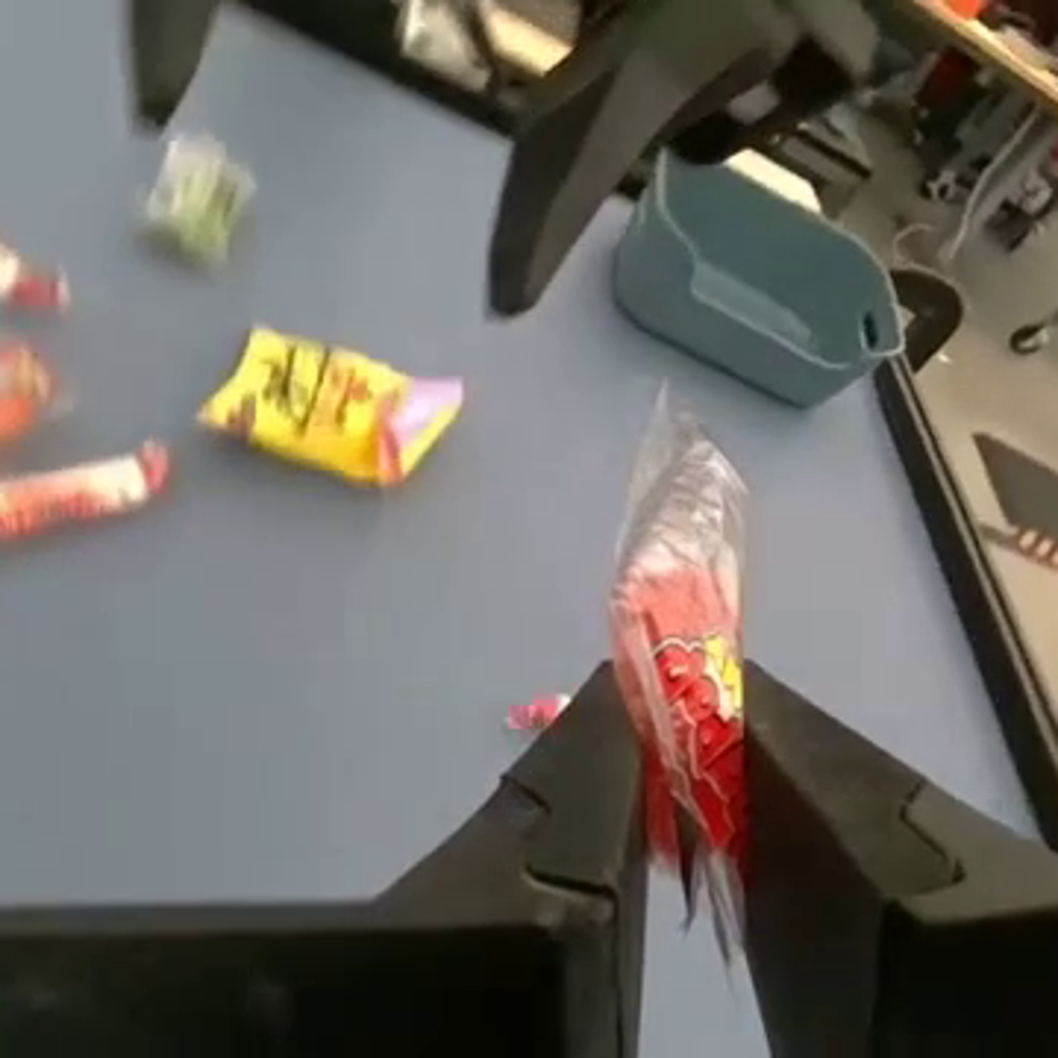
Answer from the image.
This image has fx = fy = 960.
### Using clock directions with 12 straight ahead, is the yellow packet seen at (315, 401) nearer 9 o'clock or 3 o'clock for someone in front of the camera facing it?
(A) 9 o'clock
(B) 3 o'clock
B

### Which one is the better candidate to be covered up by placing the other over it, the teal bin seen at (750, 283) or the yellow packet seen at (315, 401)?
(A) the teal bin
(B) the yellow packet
B

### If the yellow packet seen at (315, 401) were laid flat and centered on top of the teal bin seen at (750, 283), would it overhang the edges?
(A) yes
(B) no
B

